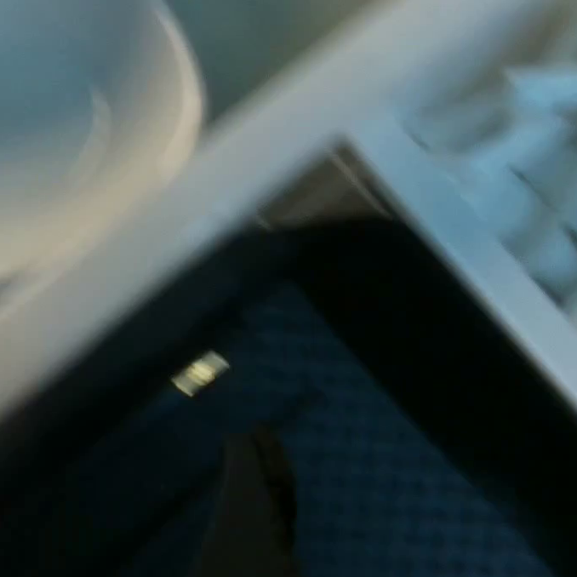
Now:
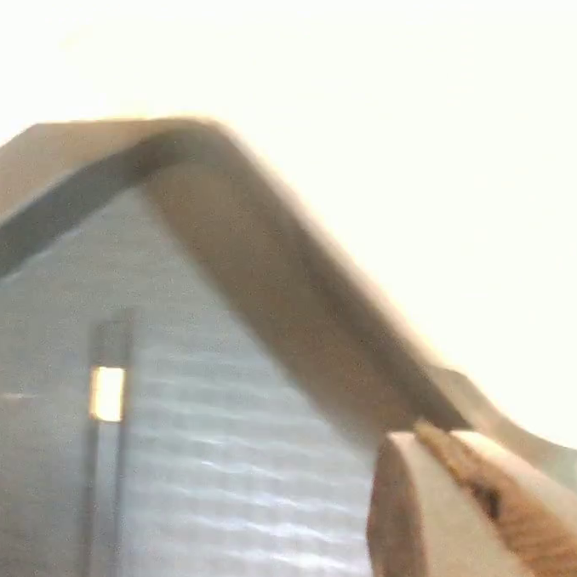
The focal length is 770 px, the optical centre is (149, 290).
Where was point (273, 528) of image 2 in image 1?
out of view
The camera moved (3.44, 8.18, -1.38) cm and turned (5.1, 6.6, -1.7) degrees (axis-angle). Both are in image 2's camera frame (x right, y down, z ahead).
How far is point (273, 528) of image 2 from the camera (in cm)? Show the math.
Match in image 1: out of view, so can't triangulate
Depth ≈ 31.7 cm
